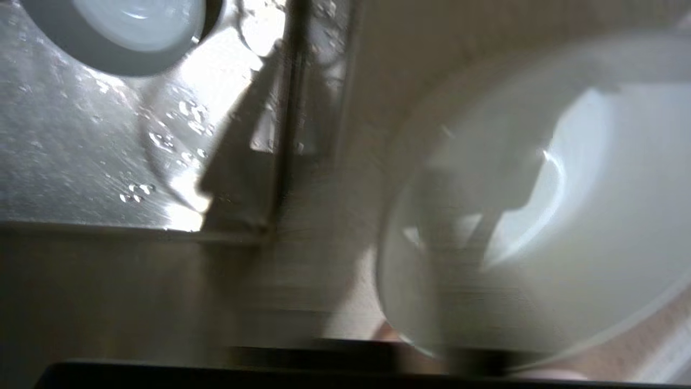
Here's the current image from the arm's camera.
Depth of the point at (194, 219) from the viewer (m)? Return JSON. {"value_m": 0.360}
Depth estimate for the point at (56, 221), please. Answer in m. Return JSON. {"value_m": 0.348}
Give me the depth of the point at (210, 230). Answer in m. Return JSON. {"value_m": 0.362}
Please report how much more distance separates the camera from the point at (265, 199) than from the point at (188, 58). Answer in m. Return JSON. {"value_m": 0.058}
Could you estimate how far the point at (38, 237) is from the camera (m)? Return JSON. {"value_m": 0.346}
